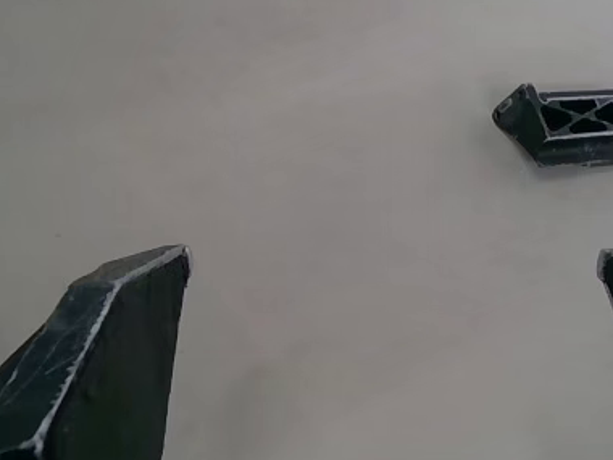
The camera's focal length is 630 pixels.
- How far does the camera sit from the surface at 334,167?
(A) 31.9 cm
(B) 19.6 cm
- (B) 19.6 cm
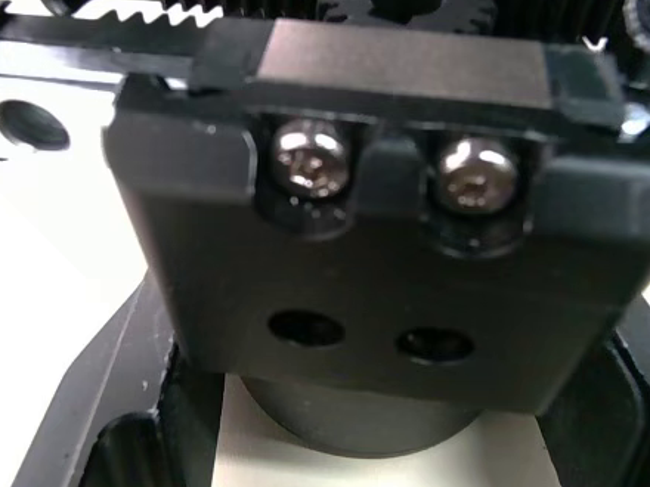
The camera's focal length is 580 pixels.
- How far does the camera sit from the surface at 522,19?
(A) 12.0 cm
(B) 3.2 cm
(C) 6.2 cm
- (C) 6.2 cm
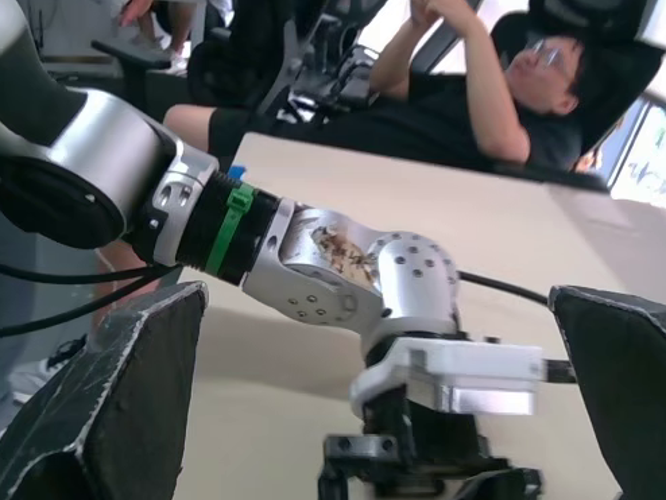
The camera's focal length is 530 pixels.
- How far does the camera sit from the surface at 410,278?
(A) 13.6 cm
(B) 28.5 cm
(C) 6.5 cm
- (B) 28.5 cm
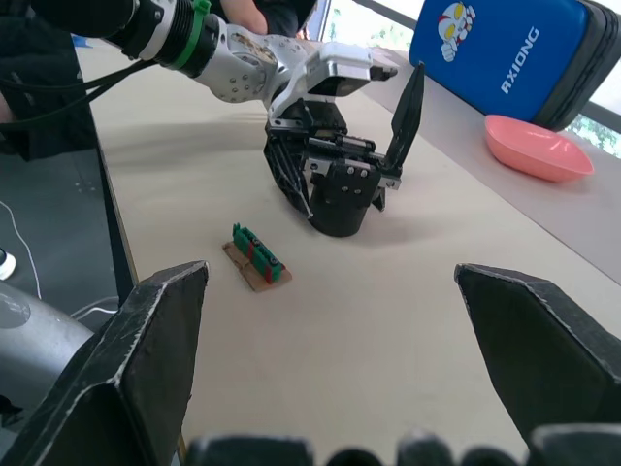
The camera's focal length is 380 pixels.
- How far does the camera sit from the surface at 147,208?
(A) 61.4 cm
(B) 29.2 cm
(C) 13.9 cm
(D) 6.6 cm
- (B) 29.2 cm
